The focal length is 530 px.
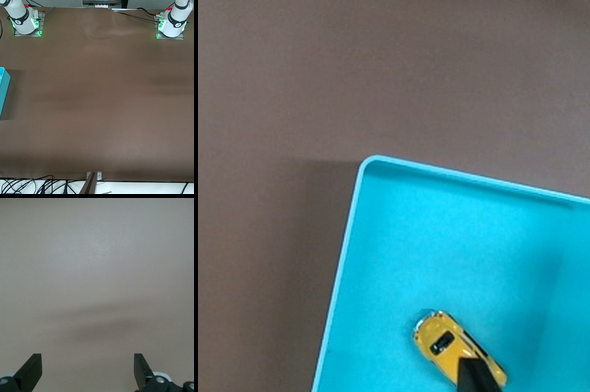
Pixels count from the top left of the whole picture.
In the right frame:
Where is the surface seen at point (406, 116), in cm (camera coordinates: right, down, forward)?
(1.1, -7.8, 52.4)

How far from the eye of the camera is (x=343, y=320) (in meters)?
0.539

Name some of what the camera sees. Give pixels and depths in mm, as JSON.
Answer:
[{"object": "car", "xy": [455, 347], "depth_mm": 501}]

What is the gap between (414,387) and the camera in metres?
0.555

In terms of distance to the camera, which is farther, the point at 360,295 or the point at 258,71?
the point at 360,295

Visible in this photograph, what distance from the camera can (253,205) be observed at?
0.514 metres

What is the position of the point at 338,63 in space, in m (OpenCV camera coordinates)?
(-0.055, -0.129, 0.510)

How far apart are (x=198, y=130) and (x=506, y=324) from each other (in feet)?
1.201

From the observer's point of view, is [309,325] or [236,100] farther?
[309,325]

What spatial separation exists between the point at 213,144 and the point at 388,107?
175 mm

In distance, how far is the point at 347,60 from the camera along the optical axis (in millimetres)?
510

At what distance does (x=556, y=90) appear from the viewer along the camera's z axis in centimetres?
54.1

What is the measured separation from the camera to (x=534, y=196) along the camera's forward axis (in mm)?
546

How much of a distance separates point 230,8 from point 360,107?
0.158 m

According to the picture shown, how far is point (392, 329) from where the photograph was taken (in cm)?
54.5

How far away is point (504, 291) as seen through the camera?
55.5cm

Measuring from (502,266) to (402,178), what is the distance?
0.137 metres
